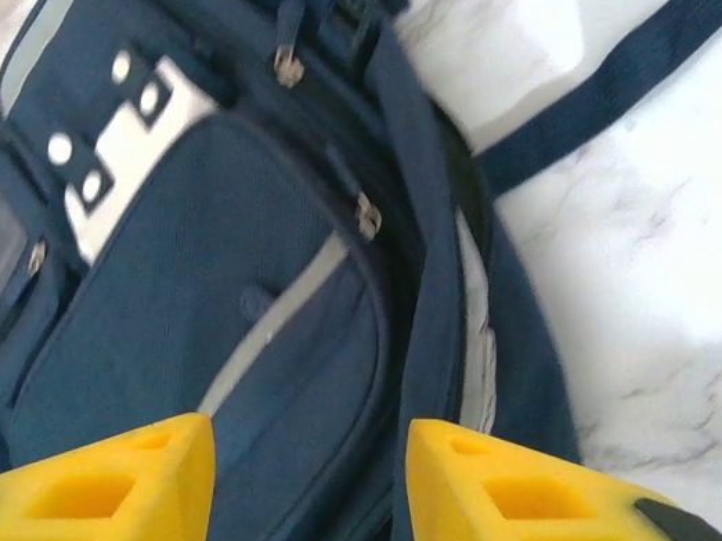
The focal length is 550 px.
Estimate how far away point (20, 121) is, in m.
0.362
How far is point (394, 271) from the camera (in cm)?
19.3
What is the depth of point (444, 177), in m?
0.184
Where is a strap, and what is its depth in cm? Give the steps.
Location: (654, 50)
Edge pixels: (615, 46), (652, 87)
Apparent size = √((652 - 615)² + (87 - 46)²) = 55 px
Actual size ≈ 2.3 cm
Distance from the camera = focal length × actual size / apparent size = 550 × 2.3 / 55 = 23.0 cm
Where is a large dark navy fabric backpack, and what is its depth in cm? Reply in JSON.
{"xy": [217, 209], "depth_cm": 23.6}
